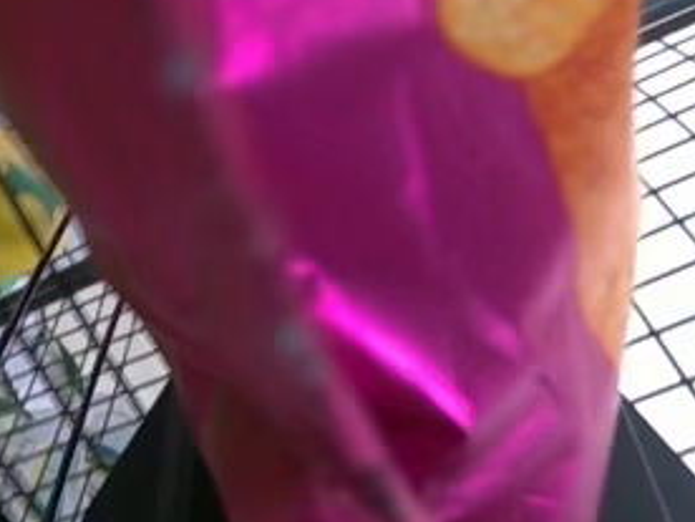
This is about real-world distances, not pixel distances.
(1) What distance is there between point <3, 23> and point <245, 197>?
Solution: 1.5 centimetres
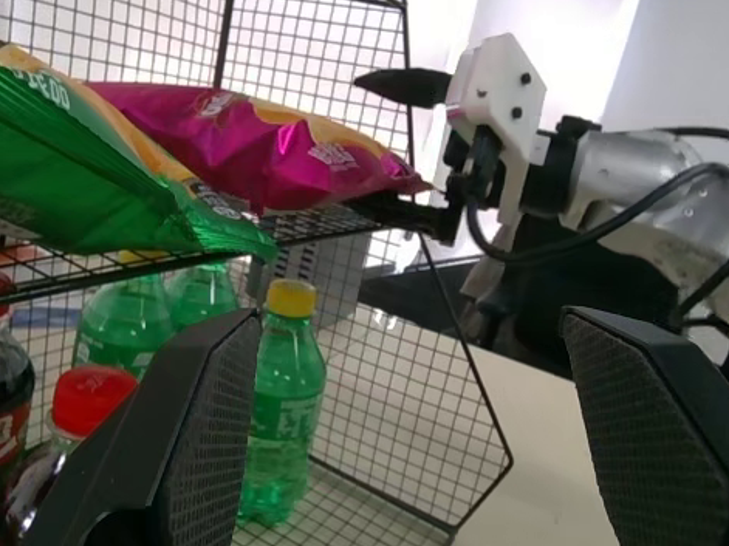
(2) What distance is there between point <17, 211> and point <686, 246>?
(A) 46.9 centimetres (B) 21.1 centimetres (C) 14.1 centimetres (D) 31.4 centimetres
Solution: (D)
